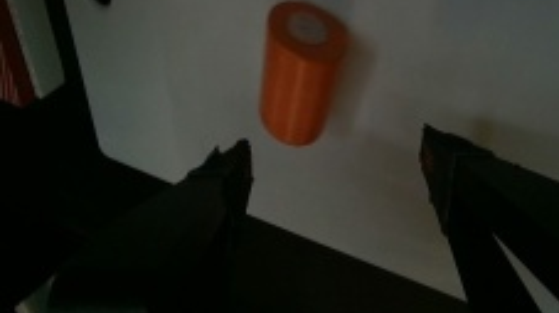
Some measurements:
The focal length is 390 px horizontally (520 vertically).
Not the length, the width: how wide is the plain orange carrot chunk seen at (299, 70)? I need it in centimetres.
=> About 3.4 cm.
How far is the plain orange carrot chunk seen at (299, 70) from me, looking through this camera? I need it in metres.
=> About 0.169 m.
